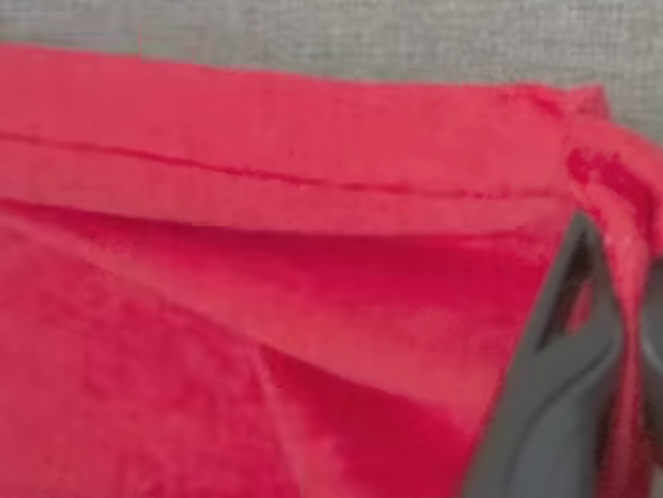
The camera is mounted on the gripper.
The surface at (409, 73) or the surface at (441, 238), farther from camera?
surface at (409, 73)
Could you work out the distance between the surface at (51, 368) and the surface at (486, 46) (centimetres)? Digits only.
11
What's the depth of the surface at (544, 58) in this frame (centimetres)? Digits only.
15
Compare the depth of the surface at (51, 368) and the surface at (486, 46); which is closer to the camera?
surface at (486, 46)
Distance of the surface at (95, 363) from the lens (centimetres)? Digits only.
19
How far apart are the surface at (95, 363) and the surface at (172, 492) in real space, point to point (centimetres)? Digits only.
3
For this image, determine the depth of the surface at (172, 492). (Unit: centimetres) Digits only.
18
